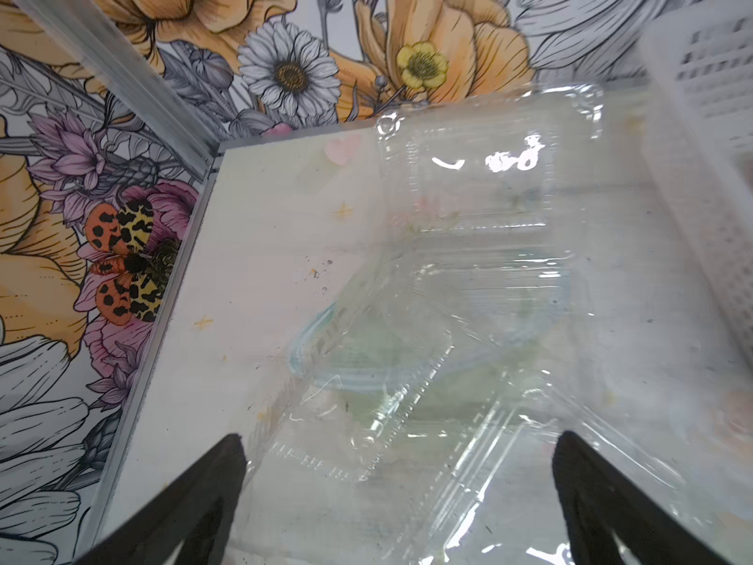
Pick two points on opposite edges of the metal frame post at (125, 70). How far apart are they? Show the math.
Real size ≈ 5.5 cm
Endpoints: (108, 89), (141, 55)
Size in the image = sqrt((141 - 108)^2 + (89 - 55)^2) = 47 px
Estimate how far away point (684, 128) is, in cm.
22.4
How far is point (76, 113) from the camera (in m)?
0.354
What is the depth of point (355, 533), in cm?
25.3
